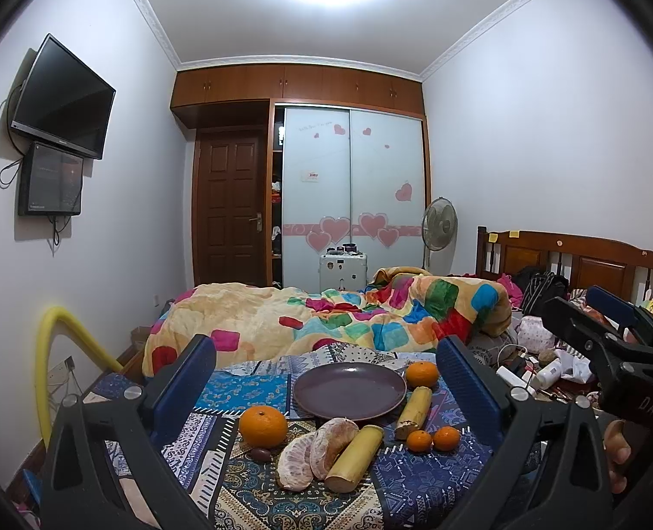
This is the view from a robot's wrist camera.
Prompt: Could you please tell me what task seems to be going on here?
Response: The gripper seems to be about to pick up food items, perhaps to put them on the plate.

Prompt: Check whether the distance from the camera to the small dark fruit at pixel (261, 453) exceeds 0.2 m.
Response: Yes

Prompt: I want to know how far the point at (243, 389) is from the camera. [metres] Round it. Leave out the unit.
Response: 0.4

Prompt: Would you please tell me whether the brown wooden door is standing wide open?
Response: No, the brown wooden door is closed.

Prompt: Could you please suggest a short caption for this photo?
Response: Robot gripper facing a bed in a bedroom

